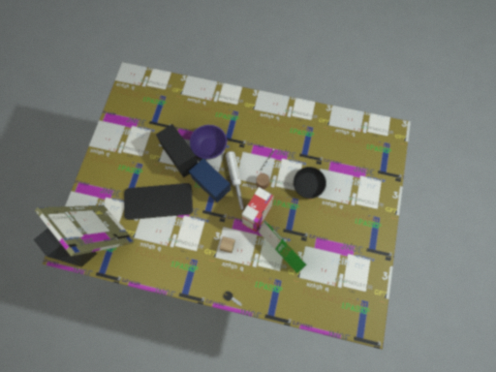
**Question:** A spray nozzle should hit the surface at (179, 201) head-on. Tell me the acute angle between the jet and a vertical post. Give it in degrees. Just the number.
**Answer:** 0

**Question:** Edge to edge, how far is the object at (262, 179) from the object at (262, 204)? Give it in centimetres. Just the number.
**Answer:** 2.5

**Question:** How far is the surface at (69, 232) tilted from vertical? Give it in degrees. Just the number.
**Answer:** 24

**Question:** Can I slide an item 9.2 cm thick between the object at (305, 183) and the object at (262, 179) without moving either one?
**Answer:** no

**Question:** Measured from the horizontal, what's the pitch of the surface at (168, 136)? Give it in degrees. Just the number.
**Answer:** 0

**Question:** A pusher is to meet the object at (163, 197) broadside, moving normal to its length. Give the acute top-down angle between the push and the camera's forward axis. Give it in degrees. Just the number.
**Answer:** 5

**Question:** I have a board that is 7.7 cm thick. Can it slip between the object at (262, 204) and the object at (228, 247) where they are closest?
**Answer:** no

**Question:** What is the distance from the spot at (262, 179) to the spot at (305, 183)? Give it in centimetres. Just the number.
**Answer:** 9.9

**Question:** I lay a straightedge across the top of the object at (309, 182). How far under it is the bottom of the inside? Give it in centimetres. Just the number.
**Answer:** 2.0

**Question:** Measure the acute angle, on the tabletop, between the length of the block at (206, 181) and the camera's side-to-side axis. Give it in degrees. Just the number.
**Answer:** 45

